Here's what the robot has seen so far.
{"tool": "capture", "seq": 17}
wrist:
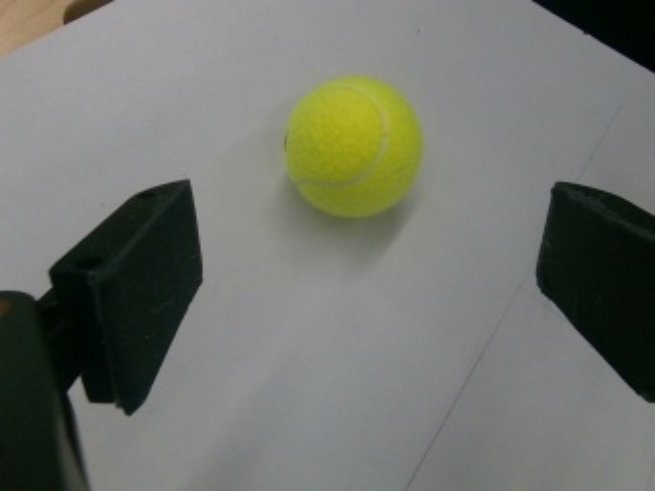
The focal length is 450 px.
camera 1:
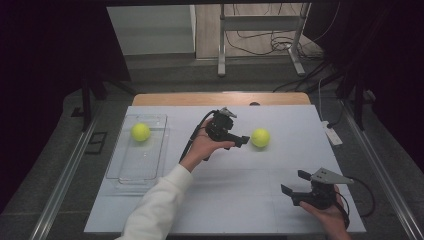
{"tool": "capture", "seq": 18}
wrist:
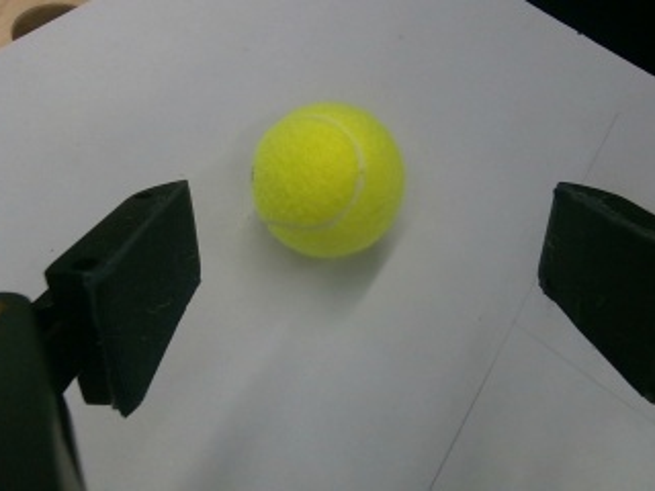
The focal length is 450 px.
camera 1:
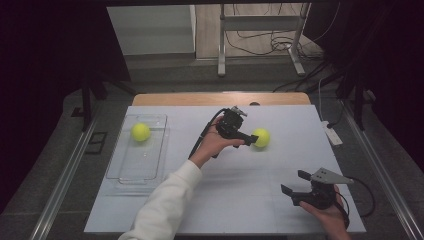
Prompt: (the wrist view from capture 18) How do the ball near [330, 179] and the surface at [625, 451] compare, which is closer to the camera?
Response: ball near [330, 179]

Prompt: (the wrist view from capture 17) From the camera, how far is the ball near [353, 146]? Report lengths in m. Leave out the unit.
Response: 0.186

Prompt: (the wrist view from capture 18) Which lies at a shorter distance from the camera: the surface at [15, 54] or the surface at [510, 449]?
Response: surface at [510, 449]

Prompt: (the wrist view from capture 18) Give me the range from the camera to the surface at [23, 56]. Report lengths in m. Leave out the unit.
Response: 0.241

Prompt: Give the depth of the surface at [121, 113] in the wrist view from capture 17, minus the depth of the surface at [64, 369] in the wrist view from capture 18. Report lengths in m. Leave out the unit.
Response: 0.174

